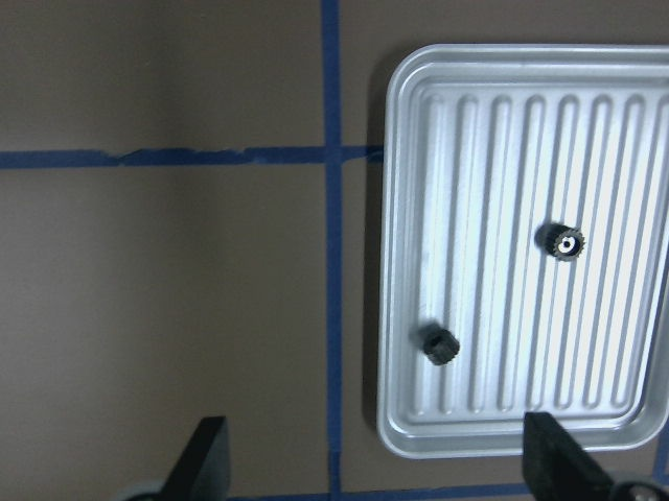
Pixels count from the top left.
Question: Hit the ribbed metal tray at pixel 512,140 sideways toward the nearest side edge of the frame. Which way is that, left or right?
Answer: right

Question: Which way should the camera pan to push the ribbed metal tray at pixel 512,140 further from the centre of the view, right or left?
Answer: left

